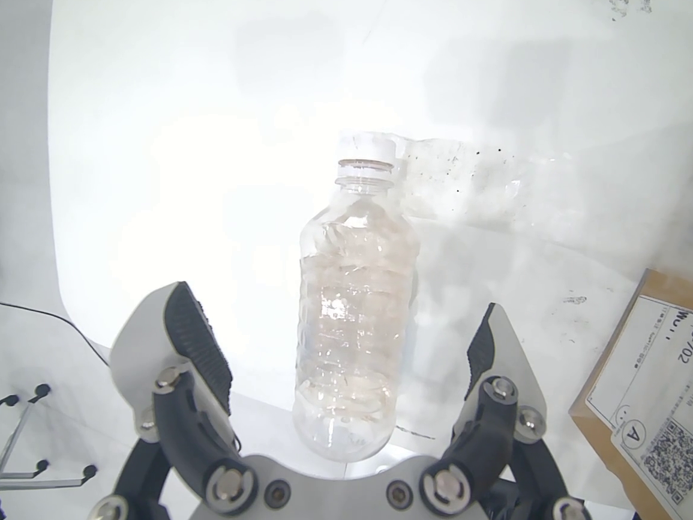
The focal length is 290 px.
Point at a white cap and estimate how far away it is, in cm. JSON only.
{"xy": [372, 147], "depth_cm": 13.7}
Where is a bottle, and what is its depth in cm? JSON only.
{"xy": [361, 246], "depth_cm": 13.3}
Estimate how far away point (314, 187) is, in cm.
19.1
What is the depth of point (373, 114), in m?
0.171
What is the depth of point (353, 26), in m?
0.161
